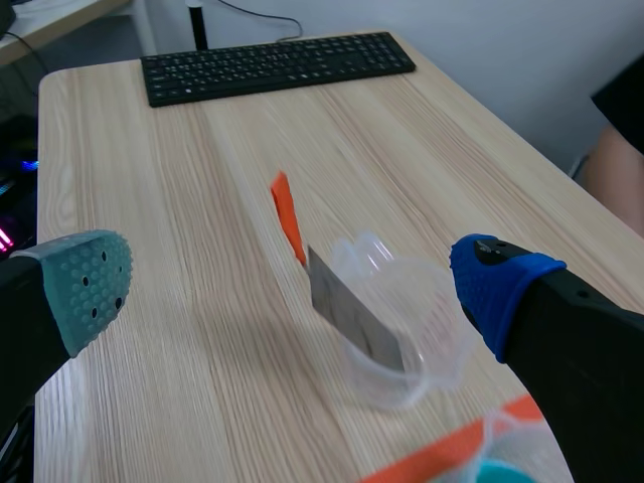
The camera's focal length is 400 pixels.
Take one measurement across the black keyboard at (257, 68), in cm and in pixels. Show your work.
Real size ≈ 42.0 cm
Edges: (145, 82), (403, 52)
Size in the image = √((403 − 145)² + (82 − 52)²) = 260 px
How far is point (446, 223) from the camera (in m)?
0.442
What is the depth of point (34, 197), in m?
0.827
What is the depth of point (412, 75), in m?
0.653
